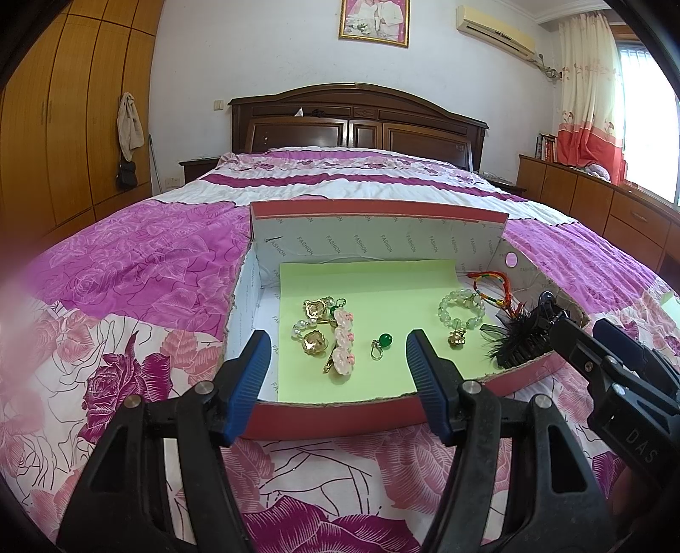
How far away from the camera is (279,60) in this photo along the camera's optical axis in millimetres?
1477

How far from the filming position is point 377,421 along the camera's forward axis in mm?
115

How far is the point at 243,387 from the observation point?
0.078 meters

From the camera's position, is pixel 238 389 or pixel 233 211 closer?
pixel 238 389

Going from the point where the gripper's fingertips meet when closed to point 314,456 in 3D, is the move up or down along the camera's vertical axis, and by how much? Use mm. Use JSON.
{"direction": "down", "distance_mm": 63}

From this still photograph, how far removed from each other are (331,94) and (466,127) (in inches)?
43.43

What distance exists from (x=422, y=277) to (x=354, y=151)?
1399 millimetres

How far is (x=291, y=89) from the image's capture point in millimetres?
1608

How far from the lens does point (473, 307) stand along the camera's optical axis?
0.221 m

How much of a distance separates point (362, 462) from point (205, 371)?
0.114 metres

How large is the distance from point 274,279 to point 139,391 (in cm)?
16.4

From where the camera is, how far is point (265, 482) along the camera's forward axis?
0.313 ft

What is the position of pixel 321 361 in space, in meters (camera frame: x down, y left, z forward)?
(0.064, 0.009, 0.176)

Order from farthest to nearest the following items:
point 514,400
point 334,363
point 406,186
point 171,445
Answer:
point 406,186
point 334,363
point 171,445
point 514,400

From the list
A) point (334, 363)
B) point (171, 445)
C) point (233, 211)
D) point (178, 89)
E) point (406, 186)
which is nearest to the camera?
point (171, 445)

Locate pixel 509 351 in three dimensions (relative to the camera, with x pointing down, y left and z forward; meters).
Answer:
(0.063, -0.138, 0.165)

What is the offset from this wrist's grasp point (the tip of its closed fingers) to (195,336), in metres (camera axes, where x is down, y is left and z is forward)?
(0.015, 0.106, 0.043)

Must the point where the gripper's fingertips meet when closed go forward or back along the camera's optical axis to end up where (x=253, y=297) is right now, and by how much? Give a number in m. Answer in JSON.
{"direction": "forward", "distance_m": 0.085}

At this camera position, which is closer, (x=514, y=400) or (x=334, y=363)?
(x=514, y=400)

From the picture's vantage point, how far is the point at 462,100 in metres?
1.614

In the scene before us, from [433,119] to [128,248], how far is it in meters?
2.101

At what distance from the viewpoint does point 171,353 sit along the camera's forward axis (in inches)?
6.08

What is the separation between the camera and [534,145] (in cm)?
173.3

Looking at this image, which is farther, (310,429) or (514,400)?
(310,429)

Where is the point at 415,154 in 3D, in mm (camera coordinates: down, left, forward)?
(-870, -600, 1737)

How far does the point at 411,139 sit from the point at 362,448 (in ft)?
6.538

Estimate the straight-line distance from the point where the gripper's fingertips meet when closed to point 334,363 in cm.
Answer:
3.8
